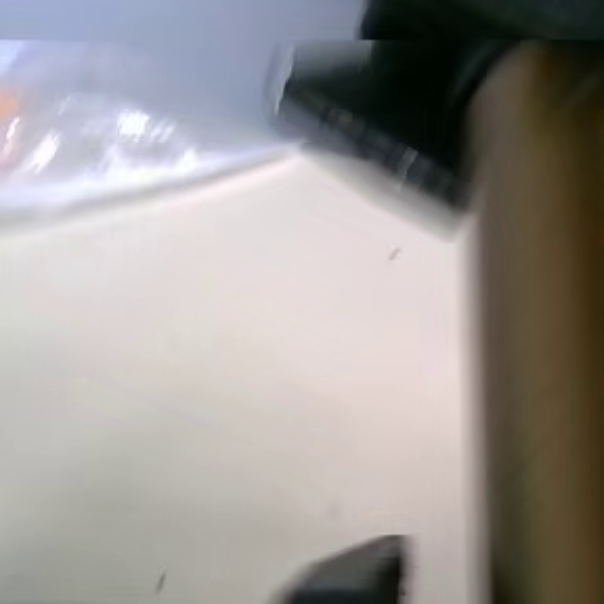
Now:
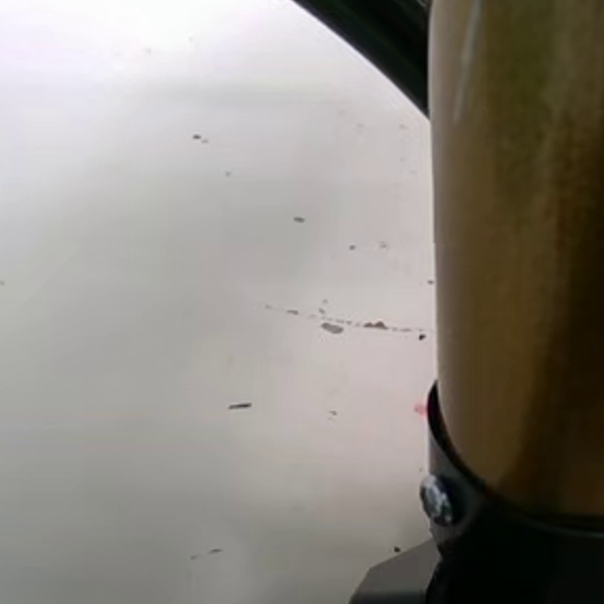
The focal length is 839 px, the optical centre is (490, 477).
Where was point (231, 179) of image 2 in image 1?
out of view
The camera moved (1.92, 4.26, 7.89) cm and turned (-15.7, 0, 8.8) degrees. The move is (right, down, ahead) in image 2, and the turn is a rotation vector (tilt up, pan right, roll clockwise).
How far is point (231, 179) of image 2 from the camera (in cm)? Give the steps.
In image 1: out of view, so can't triangulate
Estimated depth ≈ 17.2 cm
